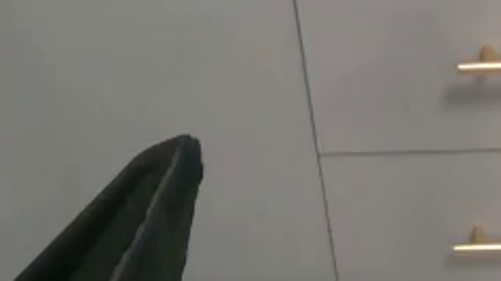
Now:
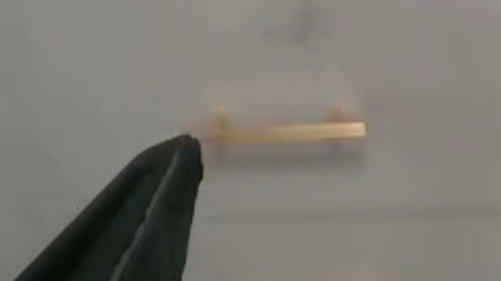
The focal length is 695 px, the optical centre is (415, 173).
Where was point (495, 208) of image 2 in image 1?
out of view
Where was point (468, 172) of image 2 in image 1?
out of view
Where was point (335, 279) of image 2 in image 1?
out of view
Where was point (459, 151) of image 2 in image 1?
out of view
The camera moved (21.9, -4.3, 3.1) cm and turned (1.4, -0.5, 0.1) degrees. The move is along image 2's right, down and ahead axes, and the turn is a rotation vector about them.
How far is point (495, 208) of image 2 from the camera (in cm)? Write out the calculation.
Match in image 1: out of view, so can't triangulate
Depth ~ 62.4 cm
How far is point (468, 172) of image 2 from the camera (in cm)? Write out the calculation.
Match in image 1: out of view, so can't triangulate
Depth ~ 59.4 cm
